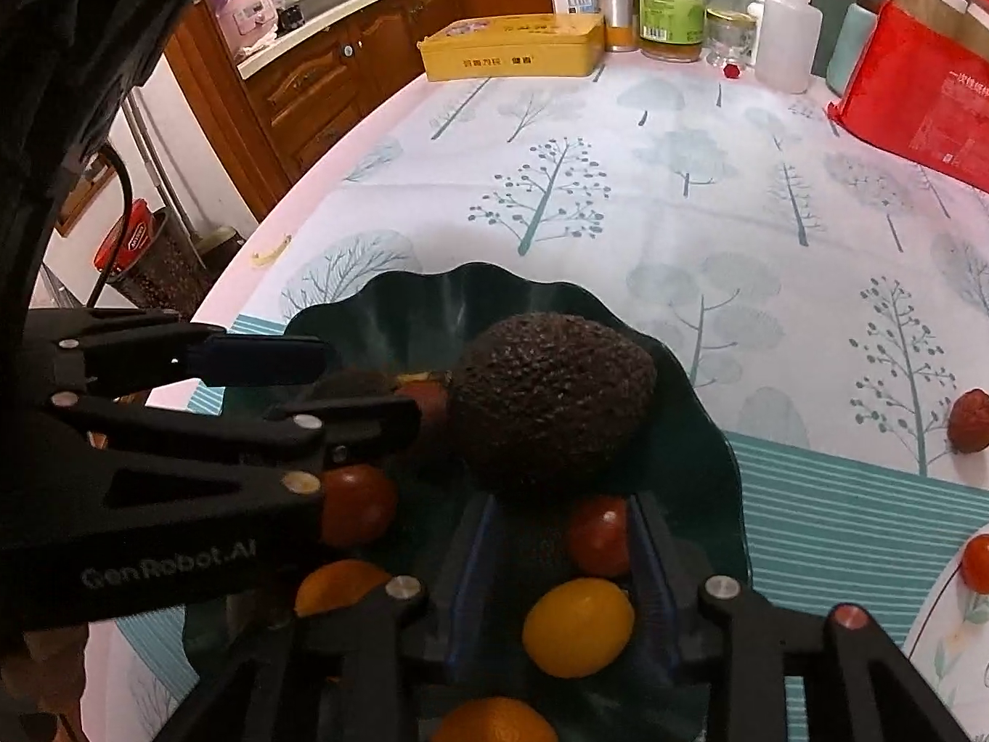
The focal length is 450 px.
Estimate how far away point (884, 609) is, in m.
0.132
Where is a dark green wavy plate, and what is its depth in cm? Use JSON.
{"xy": [428, 301], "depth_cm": 19.5}
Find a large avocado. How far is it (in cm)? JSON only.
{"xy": [550, 403], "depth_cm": 12.9}
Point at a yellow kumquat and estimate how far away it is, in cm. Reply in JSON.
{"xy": [579, 627], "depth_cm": 11.7}
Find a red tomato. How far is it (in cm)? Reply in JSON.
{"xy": [599, 537], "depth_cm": 13.6}
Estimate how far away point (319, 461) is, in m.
0.089
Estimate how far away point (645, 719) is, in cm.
11.3
